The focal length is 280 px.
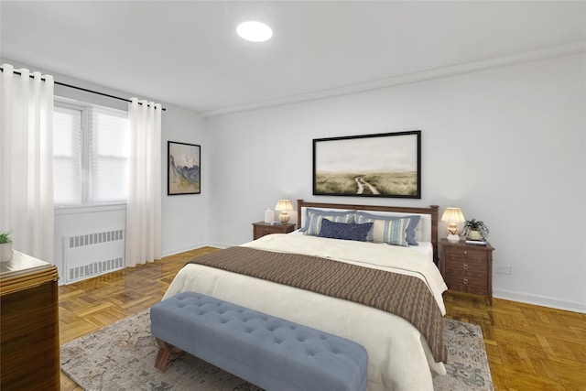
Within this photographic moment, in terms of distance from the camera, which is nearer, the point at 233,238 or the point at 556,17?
the point at 556,17

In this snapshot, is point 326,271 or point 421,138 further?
point 421,138

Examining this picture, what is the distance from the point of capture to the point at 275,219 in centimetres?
471

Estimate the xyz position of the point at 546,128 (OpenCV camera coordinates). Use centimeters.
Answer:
(271, -71, 305)

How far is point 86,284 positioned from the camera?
3.64 metres

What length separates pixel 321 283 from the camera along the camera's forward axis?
2.07m

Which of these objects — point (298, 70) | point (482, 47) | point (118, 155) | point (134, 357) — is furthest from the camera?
point (118, 155)

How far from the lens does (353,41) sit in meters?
2.76

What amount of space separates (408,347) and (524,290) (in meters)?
2.56

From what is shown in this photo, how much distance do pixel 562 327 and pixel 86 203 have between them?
5627mm

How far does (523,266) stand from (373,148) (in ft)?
7.25

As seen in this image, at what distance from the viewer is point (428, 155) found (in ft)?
12.0

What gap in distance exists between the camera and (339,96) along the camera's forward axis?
13.9 feet

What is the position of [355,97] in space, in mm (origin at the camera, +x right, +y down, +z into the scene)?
(908, -1418, 4125)

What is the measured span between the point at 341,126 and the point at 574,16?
8.33 ft

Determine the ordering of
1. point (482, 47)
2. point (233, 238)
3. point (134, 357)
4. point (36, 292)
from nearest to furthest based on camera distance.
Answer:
point (36, 292), point (134, 357), point (482, 47), point (233, 238)

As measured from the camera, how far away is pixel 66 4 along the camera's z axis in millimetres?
2203

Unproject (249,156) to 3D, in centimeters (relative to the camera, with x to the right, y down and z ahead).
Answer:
(-79, -72, 520)

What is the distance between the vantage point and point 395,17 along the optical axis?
237 centimetres

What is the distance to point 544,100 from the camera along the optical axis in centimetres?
306

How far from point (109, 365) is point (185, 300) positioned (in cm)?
71

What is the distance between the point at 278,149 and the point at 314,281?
3.13m
